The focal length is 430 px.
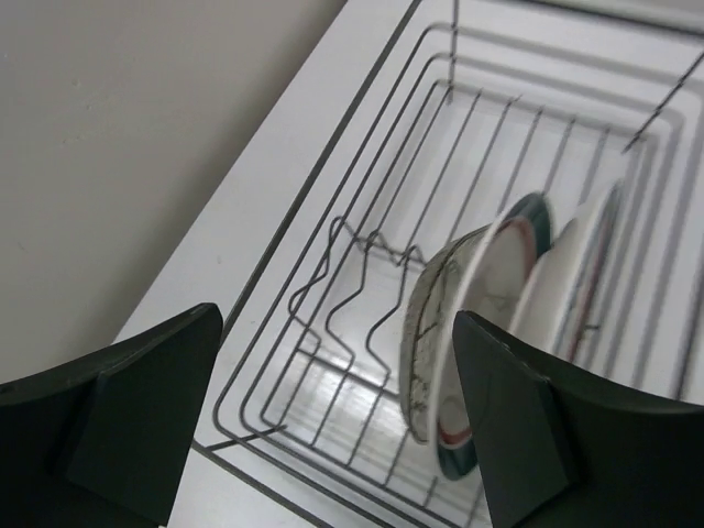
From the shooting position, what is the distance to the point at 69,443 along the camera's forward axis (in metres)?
0.07

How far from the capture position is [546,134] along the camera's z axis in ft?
1.37

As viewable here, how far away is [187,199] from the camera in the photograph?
44.5 centimetres

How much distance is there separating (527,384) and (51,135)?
343 mm

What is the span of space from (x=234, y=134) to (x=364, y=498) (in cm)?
37.9

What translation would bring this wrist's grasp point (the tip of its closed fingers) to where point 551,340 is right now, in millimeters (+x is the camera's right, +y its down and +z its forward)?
(78, 9, 6)

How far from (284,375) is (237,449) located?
0.225 ft

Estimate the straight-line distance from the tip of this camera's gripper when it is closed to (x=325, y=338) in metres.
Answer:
0.23

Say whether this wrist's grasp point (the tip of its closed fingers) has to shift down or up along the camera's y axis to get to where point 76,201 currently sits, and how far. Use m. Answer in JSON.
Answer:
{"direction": "up", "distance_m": 0.068}

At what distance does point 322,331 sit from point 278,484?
0.407 ft

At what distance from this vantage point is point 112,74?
1.054ft

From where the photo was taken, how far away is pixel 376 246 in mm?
394

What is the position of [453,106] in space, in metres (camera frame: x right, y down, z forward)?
(0.105, -0.167, 0.445)

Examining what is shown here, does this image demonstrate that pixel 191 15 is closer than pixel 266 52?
Yes

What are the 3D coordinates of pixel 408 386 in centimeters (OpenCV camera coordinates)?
(3.1, 6.4, 23.4)

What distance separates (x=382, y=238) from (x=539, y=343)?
0.811ft

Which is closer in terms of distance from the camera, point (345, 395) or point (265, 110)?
point (345, 395)

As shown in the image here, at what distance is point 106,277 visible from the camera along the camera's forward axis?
1.282 feet

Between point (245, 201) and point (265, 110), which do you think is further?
point (265, 110)

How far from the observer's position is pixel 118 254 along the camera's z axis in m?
0.39

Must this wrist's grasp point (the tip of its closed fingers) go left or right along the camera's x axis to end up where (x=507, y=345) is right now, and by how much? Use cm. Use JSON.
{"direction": "right", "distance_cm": 4.4}

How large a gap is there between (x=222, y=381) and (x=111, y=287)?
143 millimetres

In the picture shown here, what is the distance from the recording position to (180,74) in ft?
1.24

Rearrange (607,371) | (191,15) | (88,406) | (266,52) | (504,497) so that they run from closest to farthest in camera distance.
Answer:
(88,406) < (504,497) < (607,371) < (191,15) < (266,52)

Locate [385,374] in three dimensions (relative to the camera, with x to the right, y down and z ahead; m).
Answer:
(0.027, 0.087, 0.352)

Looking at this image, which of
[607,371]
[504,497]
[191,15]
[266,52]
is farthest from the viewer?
[266,52]

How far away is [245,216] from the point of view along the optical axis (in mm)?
428
